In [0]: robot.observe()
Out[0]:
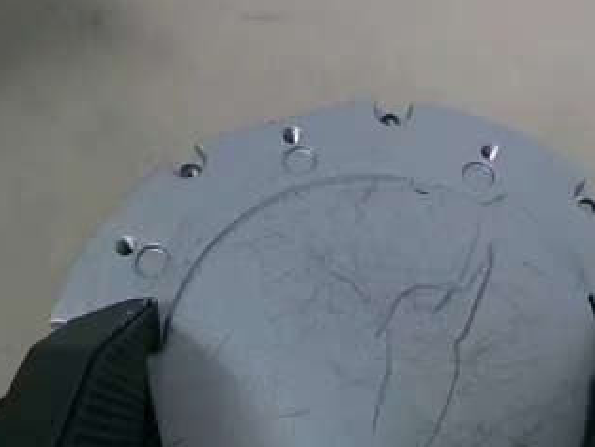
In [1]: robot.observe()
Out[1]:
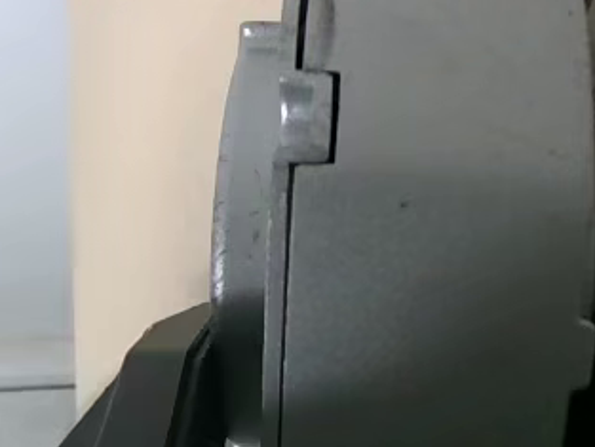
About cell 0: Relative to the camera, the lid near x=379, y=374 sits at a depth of 9 centimeters.
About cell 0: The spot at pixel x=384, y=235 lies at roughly 10 centimeters from the camera.
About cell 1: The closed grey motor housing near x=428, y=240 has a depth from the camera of 7 centimeters.
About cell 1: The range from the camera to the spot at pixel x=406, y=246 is 7 centimeters.
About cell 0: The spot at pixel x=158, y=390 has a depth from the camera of 9 centimeters.
